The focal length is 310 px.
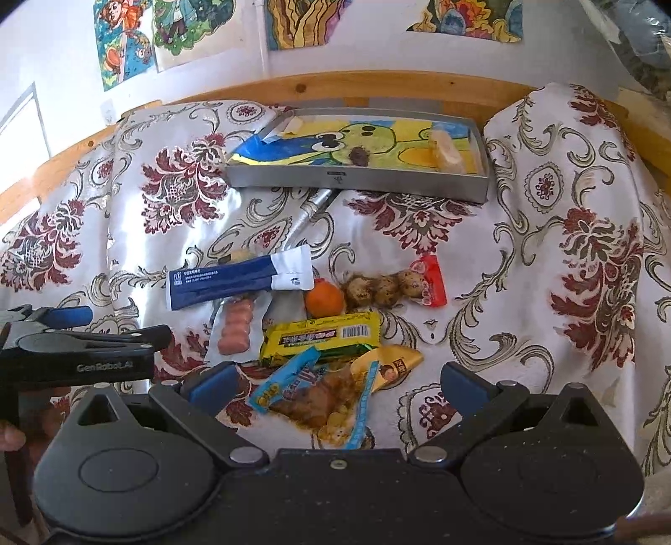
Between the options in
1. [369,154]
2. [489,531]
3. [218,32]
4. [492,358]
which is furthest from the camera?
[218,32]

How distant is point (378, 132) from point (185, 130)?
33.1 cm

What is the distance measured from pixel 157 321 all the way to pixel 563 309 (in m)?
0.398

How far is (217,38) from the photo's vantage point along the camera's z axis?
1.617 feet

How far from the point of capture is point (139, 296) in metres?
0.304

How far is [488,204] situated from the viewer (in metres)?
0.326

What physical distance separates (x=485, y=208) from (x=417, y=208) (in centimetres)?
8.0

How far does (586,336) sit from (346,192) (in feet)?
1.015

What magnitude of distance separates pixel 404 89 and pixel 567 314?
1.545 feet

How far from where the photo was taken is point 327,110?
53.1 cm

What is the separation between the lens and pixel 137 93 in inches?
23.31

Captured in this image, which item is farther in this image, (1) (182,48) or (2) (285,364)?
(1) (182,48)

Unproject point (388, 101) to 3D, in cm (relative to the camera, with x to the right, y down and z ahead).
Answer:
(9.1, -34.3, 49.8)

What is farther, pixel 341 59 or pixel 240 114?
pixel 341 59

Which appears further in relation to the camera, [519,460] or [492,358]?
[492,358]

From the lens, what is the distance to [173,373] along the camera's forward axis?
265mm

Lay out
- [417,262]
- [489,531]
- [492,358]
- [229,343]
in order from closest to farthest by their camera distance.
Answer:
[489,531] < [492,358] < [229,343] < [417,262]

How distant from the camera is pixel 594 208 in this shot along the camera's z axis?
234 millimetres

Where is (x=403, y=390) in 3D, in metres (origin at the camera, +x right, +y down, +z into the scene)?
(0.049, 0.077, 0.226)

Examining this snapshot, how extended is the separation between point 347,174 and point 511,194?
198 mm

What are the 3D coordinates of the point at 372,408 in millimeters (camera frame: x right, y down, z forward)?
(23, 84, 207)

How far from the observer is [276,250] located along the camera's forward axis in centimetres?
33.4

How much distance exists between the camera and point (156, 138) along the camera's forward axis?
415mm
